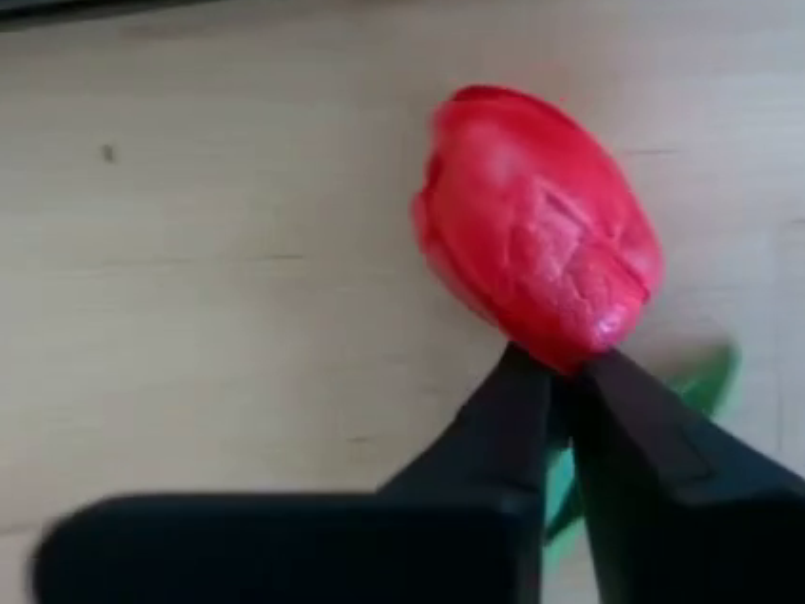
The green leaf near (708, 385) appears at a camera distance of five inches.
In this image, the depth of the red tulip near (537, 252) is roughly four inches.
